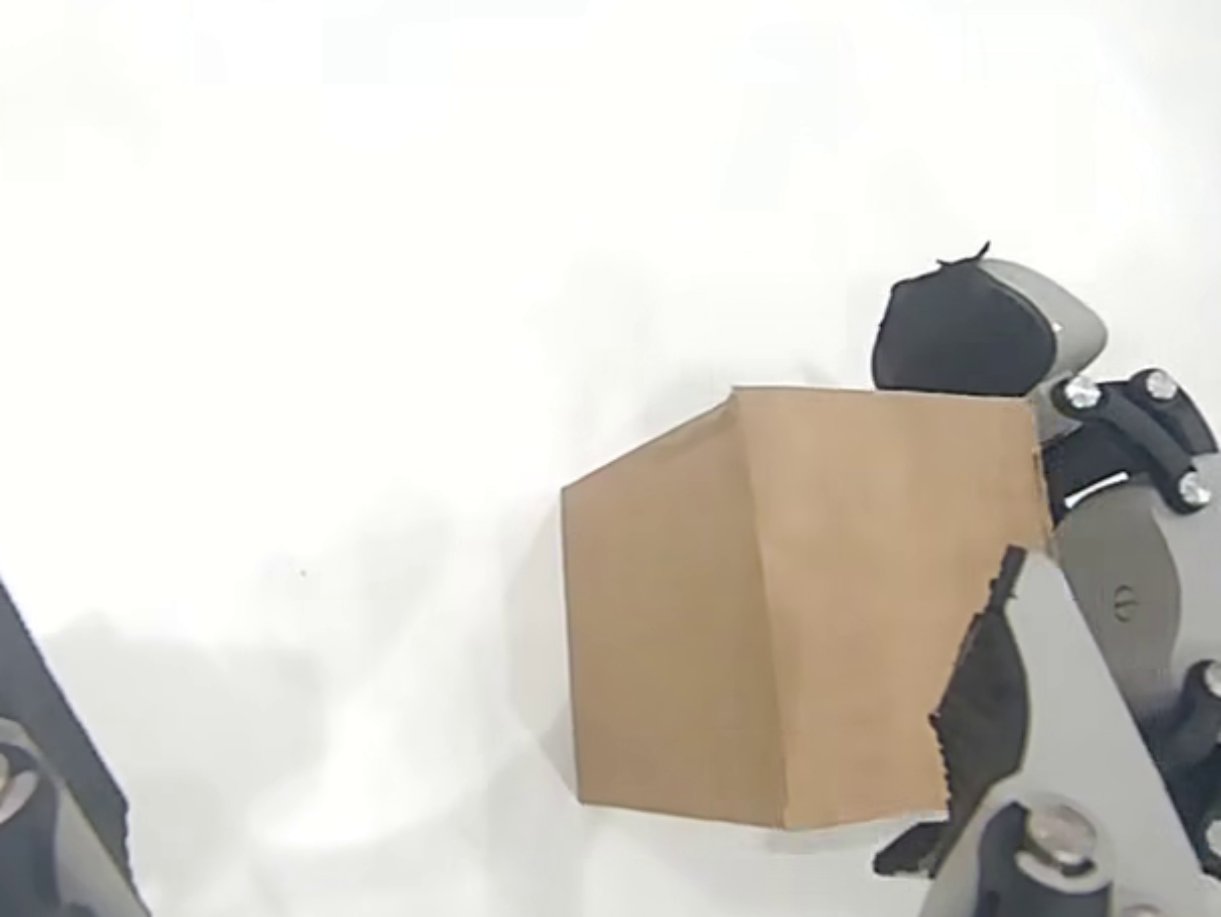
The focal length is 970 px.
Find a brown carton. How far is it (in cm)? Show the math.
Location: (772, 581)
Edges: (805, 389), (805, 827)
Span in the image = 827 - 389 = 438 px
Real span: about 8.1 cm
Depth = focal length * real span / span in the image = 970 * 8.1 / 438 = 17.9 cm
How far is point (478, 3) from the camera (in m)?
0.27
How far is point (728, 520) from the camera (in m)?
0.19
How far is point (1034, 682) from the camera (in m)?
0.10
